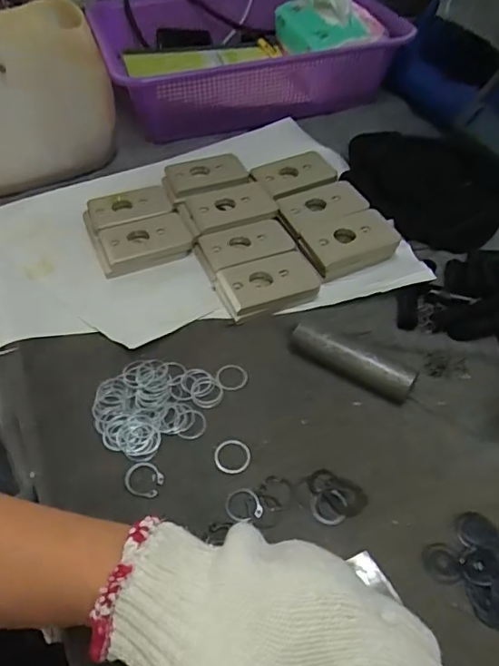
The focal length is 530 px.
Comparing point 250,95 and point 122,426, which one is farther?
point 250,95

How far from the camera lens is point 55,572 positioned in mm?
225

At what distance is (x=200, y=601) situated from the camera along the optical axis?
0.206 metres

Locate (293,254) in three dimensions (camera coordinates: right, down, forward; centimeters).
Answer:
(3.8, -6.8, 45.9)

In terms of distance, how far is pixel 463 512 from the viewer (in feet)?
1.062

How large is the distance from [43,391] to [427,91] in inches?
21.79

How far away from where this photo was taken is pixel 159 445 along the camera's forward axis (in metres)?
0.355

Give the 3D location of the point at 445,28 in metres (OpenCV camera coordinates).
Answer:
(0.219, -0.340, 0.587)

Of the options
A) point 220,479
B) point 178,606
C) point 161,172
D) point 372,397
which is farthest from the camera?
point 161,172

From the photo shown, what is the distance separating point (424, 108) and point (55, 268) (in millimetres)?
478

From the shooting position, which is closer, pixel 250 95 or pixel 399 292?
pixel 399 292

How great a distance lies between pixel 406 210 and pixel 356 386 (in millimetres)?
216

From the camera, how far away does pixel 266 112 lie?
618mm

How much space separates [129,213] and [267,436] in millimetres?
266

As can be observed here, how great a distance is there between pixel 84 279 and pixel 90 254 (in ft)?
0.102

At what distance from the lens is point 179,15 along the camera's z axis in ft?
2.294

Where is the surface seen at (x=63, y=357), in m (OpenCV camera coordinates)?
(-0.142, 0.019, 0.400)

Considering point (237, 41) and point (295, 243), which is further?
point (237, 41)

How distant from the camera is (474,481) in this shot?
0.340 metres

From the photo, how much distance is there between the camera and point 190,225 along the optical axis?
0.483 meters

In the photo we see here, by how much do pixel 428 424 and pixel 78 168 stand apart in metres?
0.439

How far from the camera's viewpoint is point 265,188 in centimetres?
50.5

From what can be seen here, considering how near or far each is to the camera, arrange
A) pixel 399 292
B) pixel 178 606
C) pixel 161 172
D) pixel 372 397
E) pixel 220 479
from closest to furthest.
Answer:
pixel 178 606 < pixel 220 479 < pixel 372 397 < pixel 399 292 < pixel 161 172
